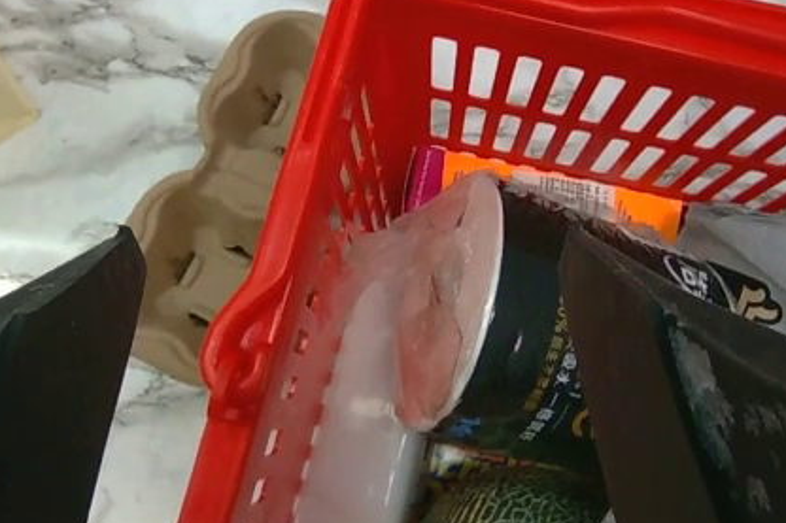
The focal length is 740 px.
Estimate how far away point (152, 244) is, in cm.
39.8
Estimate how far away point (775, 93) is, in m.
0.244
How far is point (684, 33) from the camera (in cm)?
23.1
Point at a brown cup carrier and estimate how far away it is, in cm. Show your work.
Location: (199, 219)
Edge pixels: (151, 365), (259, 19)
Apparent size = √((259 − 151)² + (365 − 19)²) = 362 px
Physical size ≈ 20.1 cm
Distance = focal length × physical size ÷ apparent size = 740 × 20.1 ÷ 362 = 41.1 cm
